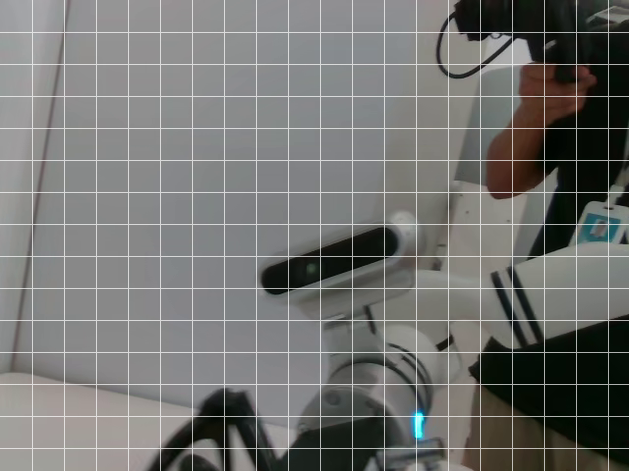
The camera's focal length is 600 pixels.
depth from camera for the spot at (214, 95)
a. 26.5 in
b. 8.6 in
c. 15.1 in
a

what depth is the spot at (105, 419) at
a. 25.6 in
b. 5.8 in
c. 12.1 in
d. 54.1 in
a

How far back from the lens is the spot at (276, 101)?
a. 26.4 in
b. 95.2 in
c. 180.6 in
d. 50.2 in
a

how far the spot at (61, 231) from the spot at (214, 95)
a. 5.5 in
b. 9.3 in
b

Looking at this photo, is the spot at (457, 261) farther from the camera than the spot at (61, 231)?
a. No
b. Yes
b

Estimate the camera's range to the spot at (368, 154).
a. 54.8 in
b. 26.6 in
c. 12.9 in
b

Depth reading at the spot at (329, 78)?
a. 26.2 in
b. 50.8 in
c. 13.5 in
a

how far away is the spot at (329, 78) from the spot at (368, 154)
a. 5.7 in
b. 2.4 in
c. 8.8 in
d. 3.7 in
d

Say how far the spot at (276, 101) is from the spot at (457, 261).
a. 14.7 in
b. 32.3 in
b

